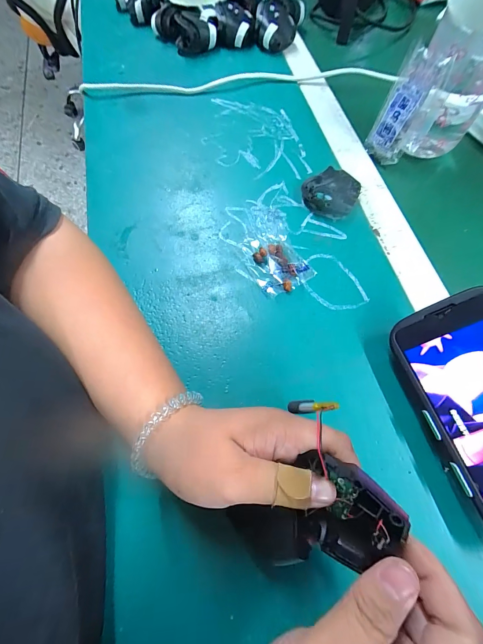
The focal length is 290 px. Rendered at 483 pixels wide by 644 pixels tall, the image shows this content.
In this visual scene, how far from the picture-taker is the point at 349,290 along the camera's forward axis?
0.280 meters

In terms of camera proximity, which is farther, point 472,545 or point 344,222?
point 344,222

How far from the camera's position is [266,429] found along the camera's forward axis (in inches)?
6.38

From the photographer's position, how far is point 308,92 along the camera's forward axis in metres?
0.411

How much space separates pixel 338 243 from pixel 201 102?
0.958 feet

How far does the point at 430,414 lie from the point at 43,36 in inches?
61.75

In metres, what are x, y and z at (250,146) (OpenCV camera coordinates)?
(0.011, -0.221, 0.363)

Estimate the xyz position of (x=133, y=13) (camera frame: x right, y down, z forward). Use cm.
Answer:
(-17.7, -50.6, 47.3)

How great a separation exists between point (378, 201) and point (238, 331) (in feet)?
0.722

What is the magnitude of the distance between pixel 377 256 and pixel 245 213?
0.485 ft

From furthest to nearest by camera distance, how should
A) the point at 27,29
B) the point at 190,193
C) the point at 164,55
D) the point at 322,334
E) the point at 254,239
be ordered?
the point at 27,29 > the point at 164,55 > the point at 190,193 > the point at 254,239 > the point at 322,334

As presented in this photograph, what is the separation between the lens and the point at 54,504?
0.152 meters

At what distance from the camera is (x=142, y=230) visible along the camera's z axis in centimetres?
31.7

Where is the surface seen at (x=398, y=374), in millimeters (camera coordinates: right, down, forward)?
(135, 45, 248)

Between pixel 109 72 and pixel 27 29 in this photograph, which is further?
pixel 27 29

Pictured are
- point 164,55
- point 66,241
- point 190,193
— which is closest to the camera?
point 66,241

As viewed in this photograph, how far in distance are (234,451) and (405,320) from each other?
0.570 ft

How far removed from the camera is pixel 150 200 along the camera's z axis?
33.8 cm

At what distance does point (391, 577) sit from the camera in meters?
0.122

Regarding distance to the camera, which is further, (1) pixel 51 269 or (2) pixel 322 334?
(2) pixel 322 334

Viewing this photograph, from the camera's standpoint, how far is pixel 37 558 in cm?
13.9

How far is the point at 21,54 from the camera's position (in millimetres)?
1816

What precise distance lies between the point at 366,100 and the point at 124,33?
0.420 metres
